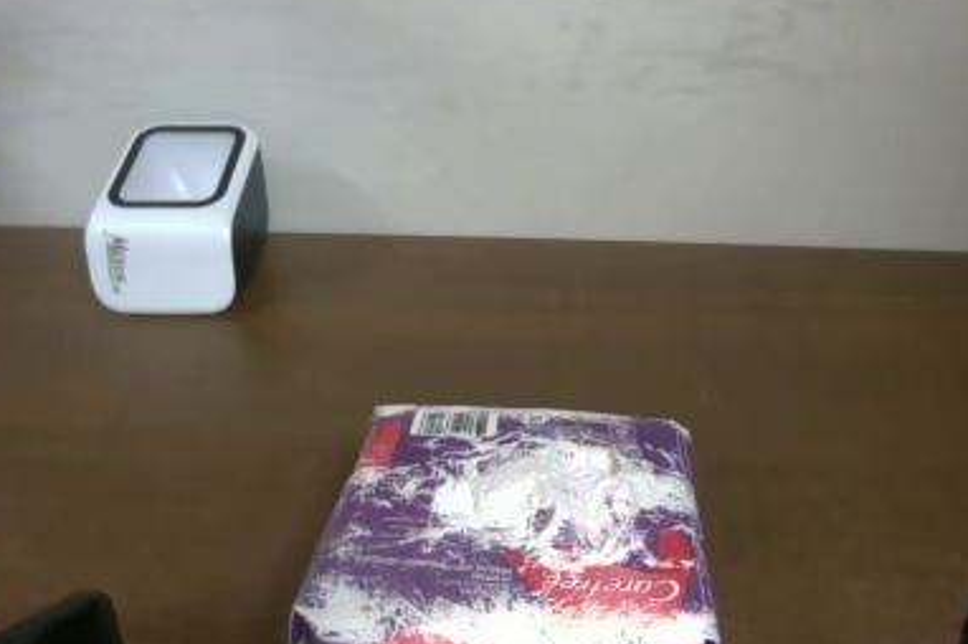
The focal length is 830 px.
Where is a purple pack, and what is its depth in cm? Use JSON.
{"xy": [503, 630], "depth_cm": 24.0}
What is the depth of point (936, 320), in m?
0.528
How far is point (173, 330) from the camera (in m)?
0.503
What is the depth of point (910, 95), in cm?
56.6
